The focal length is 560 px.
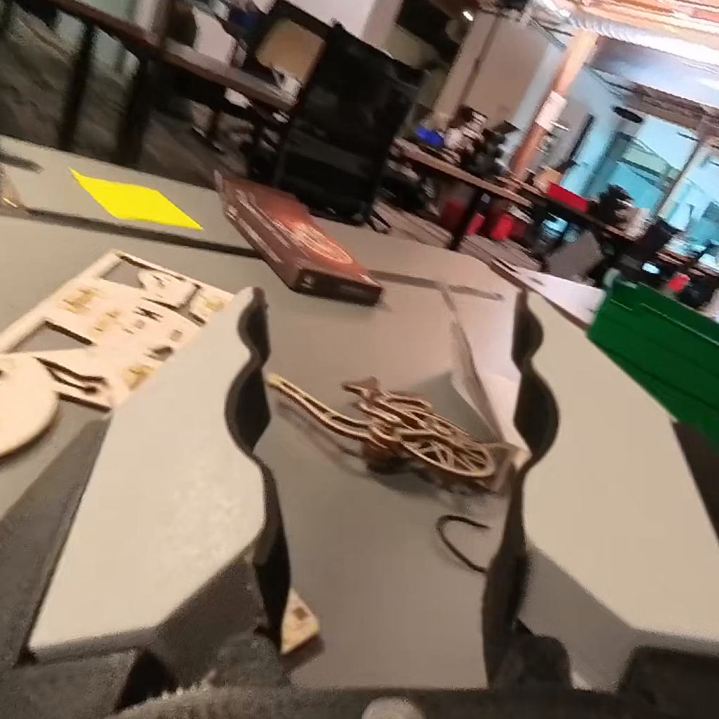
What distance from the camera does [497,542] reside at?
0.890ft

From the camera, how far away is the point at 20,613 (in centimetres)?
6.7

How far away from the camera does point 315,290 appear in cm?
46.8

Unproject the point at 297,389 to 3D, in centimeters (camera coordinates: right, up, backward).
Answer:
(-3.1, -1.6, -29.5)

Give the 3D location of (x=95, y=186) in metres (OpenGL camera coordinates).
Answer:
(-0.217, 0.143, -0.485)

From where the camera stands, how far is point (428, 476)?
0.300 meters

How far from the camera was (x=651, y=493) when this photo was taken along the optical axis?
7.6cm

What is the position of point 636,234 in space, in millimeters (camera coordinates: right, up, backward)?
(2425, 1085, -4736)

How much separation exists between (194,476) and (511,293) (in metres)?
0.775

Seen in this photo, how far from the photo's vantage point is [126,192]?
1.647ft

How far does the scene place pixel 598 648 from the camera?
0.064 m

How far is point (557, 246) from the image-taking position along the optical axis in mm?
4796

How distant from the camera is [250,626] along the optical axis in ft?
0.239

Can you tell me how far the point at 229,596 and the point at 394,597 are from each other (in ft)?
0.536
